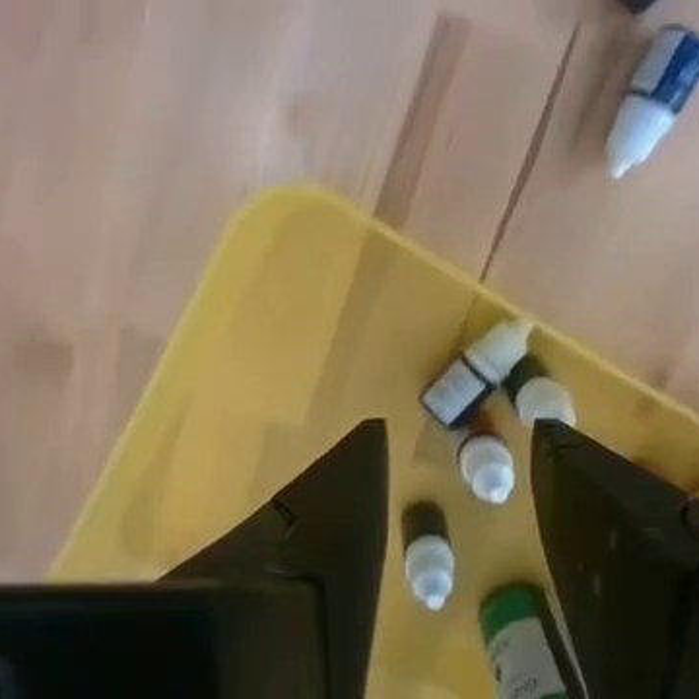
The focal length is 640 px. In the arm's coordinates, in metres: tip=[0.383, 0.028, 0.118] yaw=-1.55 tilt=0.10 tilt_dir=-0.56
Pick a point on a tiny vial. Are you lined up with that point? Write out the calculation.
Tiny vial: at (478, 369)
Where the gripper would land: (422, 301)
Offset right in the image ≈ 0.018 m
Offset up in the image ≈ -0.020 m
Image right, in the arm's axes = (cos(yaw), sin(yaw)) = (cos(-1.55), sin(-1.55)) = (0.021, -1.000)
Image up, in the arm's axes = (-sin(yaw), cos(yaw)) = (1.000, 0.021)
Move = offset right × image right + offset up × image up = 0.018 × (0.021, -1.000) + (-0.020) × (1.000, 0.021) = (-0.020, -0.018) m
Goal = tip + move = (0.383, 0.028) + (-0.020, -0.018) = (0.363, 0.010) m
Length of the move = √((-0.020)² + (-0.018)²) = 0.027 m
Lined up (within 0.02 m)? 0.027 ≥ 0.02, so no
